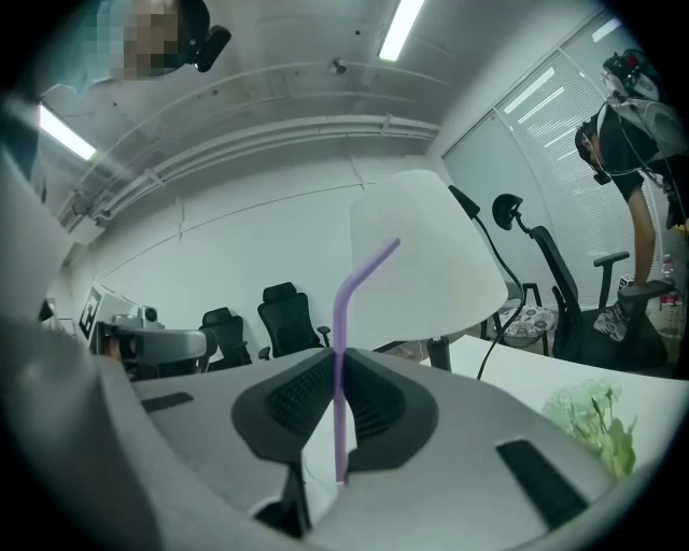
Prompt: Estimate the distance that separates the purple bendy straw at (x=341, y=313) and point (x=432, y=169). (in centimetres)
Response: About 317.1 cm apart.

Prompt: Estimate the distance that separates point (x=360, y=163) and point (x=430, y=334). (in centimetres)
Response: About 253.5 cm apart.

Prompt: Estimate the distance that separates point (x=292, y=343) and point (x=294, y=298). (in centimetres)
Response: About 45.8 cm apart.

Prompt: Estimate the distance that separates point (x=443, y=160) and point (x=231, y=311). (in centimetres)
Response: About 358.4 cm apart.

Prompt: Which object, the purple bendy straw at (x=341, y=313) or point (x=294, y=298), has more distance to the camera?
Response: The more distant is point (x=294, y=298).

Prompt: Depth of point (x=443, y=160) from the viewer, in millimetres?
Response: 2027 mm, roughly.

